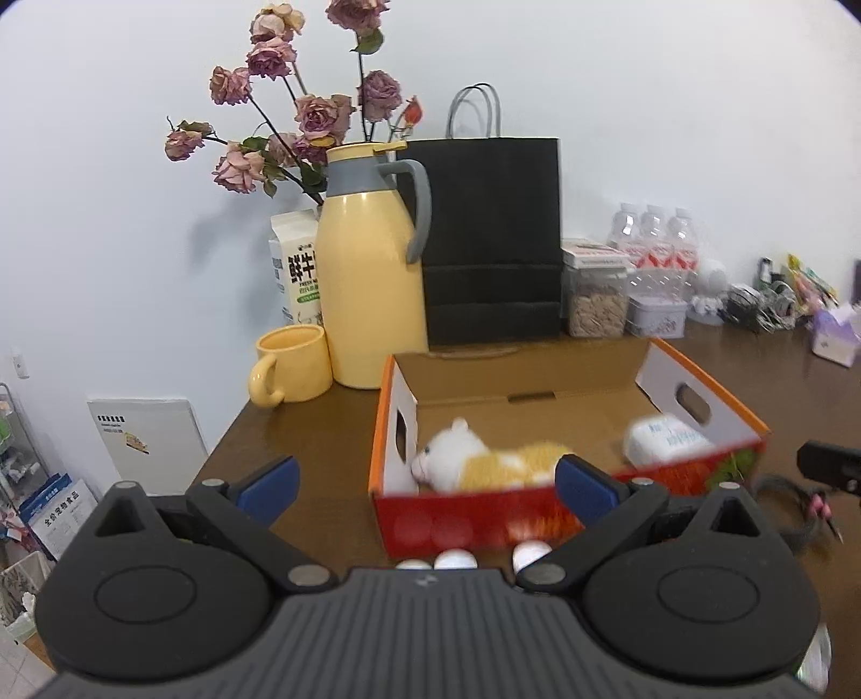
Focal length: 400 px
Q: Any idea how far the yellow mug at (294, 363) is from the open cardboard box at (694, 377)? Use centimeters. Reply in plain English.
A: The real-world distance between the yellow mug at (294, 363) and the open cardboard box at (694, 377) is approximately 47.3cm.
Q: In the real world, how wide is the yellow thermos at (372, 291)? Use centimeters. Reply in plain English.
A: Measured across, the yellow thermos at (372, 291) comes to 13.3cm.
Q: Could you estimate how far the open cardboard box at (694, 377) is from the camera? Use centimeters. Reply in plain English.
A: The range from the camera to the open cardboard box at (694, 377) is 36.4cm.
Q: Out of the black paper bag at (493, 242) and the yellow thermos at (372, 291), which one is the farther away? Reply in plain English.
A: Comparing how far the black paper bag at (493, 242) and the yellow thermos at (372, 291) are from the camera, the farther is the black paper bag.
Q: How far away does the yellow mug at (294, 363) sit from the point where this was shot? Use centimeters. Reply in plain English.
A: Looking through the camera, the yellow mug at (294, 363) is about 48.9cm away.
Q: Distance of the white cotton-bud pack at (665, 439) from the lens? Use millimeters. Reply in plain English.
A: From where the picture was taken, the white cotton-bud pack at (665, 439) is about 307mm away.
